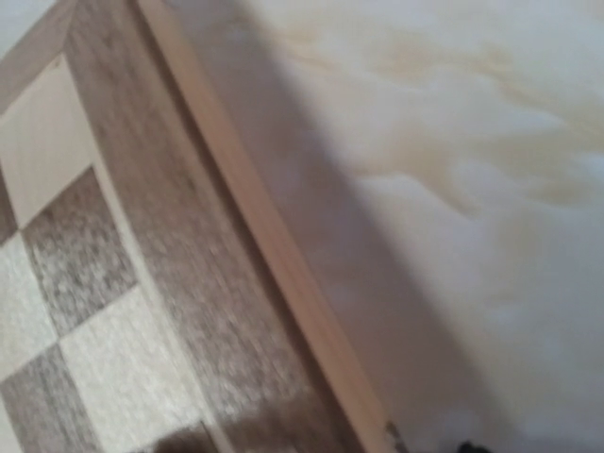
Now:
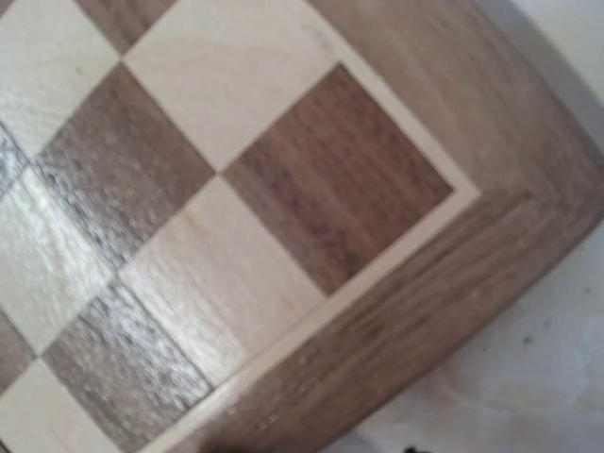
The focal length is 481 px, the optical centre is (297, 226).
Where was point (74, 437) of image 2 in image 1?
out of view
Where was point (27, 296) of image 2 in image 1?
out of view
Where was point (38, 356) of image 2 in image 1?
out of view
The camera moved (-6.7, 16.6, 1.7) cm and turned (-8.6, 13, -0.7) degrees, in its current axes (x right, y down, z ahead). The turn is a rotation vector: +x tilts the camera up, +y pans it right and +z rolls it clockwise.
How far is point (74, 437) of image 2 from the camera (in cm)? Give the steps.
Match in image 1: out of view, so can't triangulate
Depth ~ 10.0 cm
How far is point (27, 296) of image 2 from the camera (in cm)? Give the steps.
Match in image 1: out of view, so can't triangulate
Depth ~ 9.8 cm
